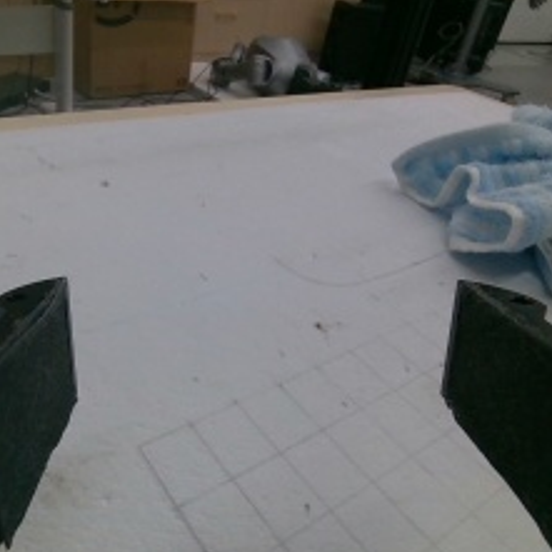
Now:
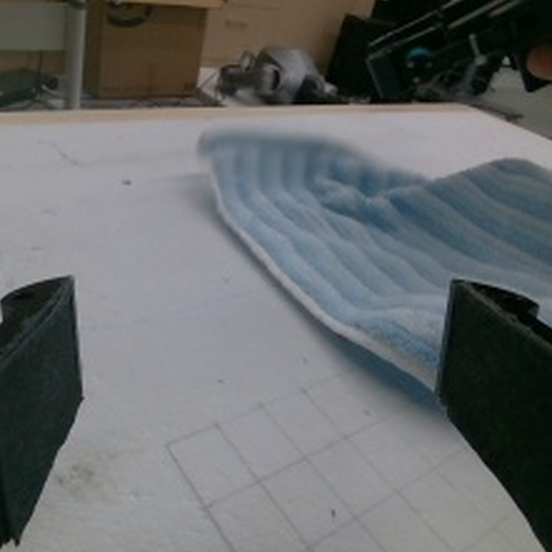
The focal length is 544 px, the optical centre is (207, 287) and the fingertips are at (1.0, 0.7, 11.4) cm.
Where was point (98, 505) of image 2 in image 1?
[69, 511]
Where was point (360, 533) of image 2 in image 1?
[335, 526]
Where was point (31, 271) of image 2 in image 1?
[5, 278]
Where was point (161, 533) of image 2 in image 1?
[132, 535]
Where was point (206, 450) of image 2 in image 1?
[179, 450]
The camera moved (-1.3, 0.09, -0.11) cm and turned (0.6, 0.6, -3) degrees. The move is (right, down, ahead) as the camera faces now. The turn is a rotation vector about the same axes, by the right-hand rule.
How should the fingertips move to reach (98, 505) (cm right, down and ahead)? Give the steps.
Match in image 1: (69, 511)
Lens distortion: small
Corrected for the turn = (69, 511) rotated by (-0.6, -0.6, 3) degrees = (51, 511)
Parallax in x = 51 - 98 = -47 px
Pixels from centre = 51 - 207 = -156 px
Depth = (focal length × move right - pixels from centre × move ahead) / parallax = (544 × (-1.3) - (-156) × (-0.11)) / (-47) = (-707.2 - 17.16) / (-47) = -724.36 / (-47) = 15.4 cm
Right of the camera = (x - centre x) × depth / focal length = (98 - 207) × 15.4 / 544 = -3.1 cm
Down from the camera = (y - centre y) × depth / focal length = (505 - 287) × 15.4 / 544 = 6.2 cm
Offset = (right, down, depth) - fingertips = (-3.1, 6.2, 15.4) - (1.0, 0.7, 11.4) = (-4.1, 5.5, 4.0) cm
Is that point where the fingertips would close? no
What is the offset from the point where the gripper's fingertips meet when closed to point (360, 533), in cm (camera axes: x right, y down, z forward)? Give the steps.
Match in image 1: (335, 526)
Lens distortion: small
Corrected for the turn = (335, 526) rotated by (-0.6, -0.6, 3) degrees = (317, 539)
Parallax in x = 317 - 360 = -43 px
Pixels from centre = 317 - 207 = 110 px
Depth = (focal length × move right - pixels from centre × move ahead) / parallax = (544 × (-1.3) - 110 × (-0.11)) / (-43) = (-707.2 - (-12.1)) / (-43) = -695.1 / (-43) = 16.2 cm
Right of the camera = (x - centre x) × depth / focal length = (360 - 207) × 16.2 / 544 = 4.6 cm
Down from the camera = (y - centre y) × depth / focal length = (533 - 287) × 16.2 / 544 = 7.3 cm
Offset = (right, down, depth) - fingertips = (4.6, 7.3, 16.2) - (1.0, 0.7, 11.4) = (3.6, 6.6, 4.8) cm
Is that point where the fingertips would close? no
